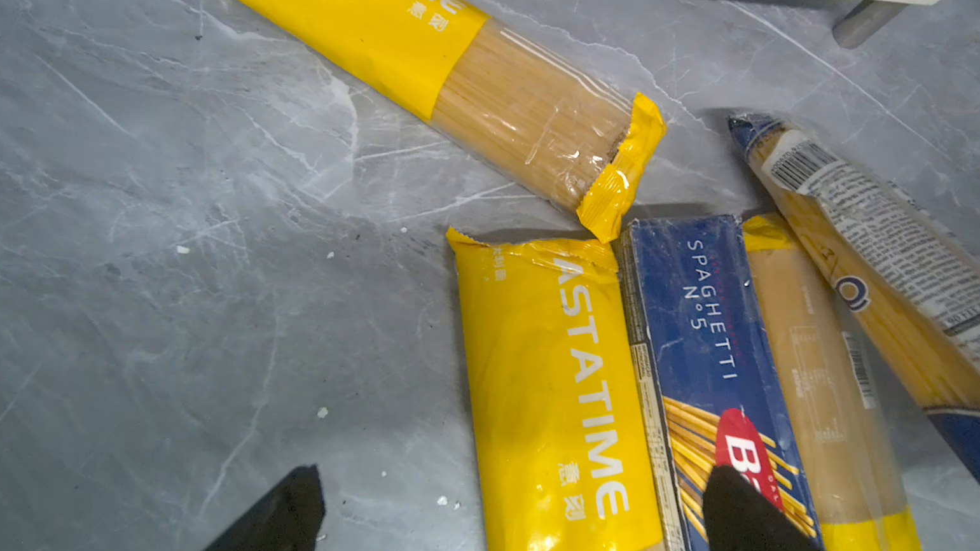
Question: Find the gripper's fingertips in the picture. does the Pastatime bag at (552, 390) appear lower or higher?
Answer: higher

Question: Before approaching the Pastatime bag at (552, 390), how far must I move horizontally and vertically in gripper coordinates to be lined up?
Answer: 0.7 inches right and 2.3 inches down

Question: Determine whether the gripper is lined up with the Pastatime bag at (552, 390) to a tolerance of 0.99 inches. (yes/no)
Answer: no

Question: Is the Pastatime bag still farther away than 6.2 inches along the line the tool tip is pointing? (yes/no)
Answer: no

